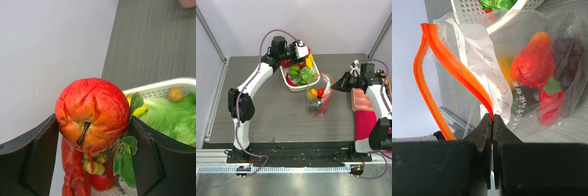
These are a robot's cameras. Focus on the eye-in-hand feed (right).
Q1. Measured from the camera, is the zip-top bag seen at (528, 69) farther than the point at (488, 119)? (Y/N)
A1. Y

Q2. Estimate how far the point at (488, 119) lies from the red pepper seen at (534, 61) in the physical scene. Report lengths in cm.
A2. Straight line: 11.4 cm.

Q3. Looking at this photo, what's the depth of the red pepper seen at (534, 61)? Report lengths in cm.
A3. 19.8 cm from the camera.

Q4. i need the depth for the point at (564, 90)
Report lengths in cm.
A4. About 23.3 cm.

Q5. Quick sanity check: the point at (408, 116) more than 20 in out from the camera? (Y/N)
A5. Y

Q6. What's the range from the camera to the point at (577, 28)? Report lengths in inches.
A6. It's 9.5 in away.

